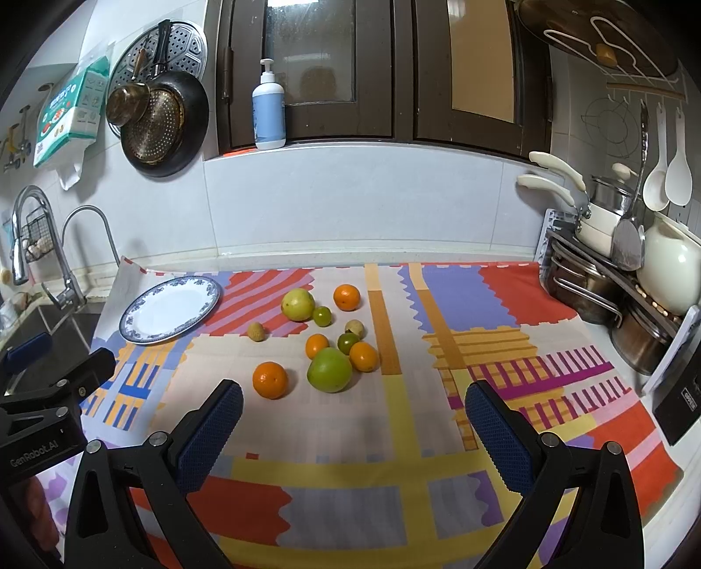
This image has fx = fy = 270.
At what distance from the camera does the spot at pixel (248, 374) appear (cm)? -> 31.2 centimeters
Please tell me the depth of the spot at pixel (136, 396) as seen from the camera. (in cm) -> 25.8 centimeters
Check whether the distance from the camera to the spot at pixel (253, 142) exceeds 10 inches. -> yes
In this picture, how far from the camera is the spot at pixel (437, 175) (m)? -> 0.450 meters
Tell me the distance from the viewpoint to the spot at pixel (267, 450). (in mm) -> 227 millimeters
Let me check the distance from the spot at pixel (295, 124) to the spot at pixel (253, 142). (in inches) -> 3.7 inches
